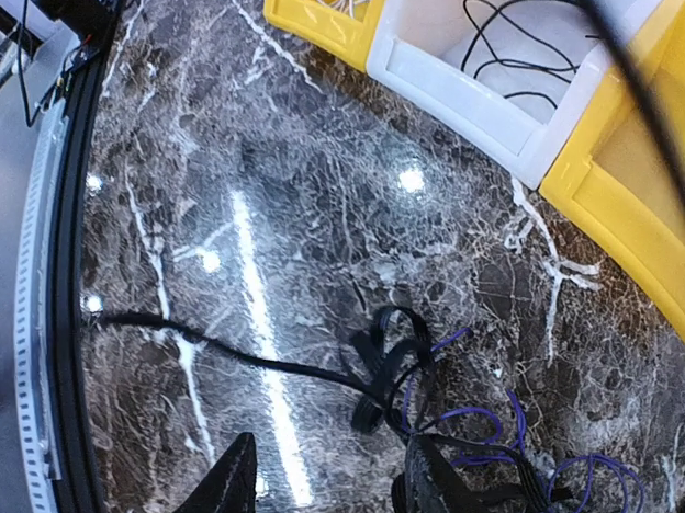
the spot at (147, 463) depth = 20 centimeters
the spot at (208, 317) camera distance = 22 centimeters
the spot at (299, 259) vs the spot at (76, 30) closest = the spot at (299, 259)
